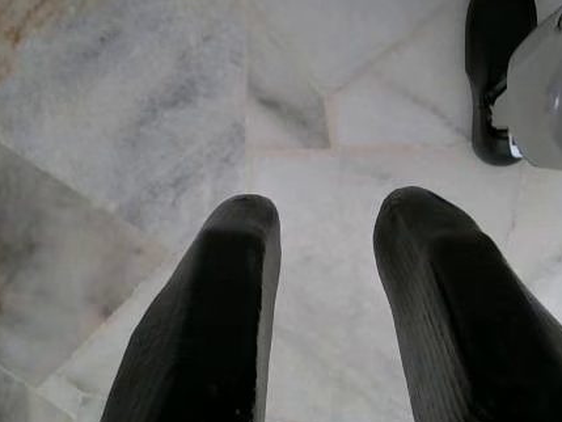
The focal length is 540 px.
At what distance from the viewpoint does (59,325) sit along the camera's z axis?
2.694 ft

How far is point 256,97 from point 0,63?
1.200 feet

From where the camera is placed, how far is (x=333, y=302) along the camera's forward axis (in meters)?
0.707

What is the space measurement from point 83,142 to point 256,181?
0.248m

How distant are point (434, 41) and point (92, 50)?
0.431m

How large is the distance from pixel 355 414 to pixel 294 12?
1.761ft

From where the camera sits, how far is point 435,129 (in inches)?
24.38

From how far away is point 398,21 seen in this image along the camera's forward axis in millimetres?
593

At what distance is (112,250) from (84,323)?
0.132 m

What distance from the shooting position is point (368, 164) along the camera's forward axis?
0.646 metres

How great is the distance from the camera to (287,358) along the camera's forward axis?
746 mm

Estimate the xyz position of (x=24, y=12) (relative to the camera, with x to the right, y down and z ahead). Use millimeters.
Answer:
(-340, -263, 692)

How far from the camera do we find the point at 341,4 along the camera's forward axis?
600 millimetres

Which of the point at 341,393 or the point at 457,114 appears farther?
the point at 341,393

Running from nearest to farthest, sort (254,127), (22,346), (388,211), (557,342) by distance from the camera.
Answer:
(557,342)
(388,211)
(254,127)
(22,346)

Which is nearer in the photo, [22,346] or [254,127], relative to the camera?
[254,127]

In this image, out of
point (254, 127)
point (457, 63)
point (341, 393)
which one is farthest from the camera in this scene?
point (341, 393)

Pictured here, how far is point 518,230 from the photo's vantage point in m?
0.632

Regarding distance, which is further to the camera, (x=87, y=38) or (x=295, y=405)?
(x=295, y=405)

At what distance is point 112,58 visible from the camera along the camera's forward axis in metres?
0.681

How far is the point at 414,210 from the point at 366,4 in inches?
22.29

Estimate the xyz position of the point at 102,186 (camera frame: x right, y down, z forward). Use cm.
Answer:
(-24.5, -3.4, 73.7)

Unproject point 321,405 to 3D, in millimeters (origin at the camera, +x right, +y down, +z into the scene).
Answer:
(56, 269, 754)
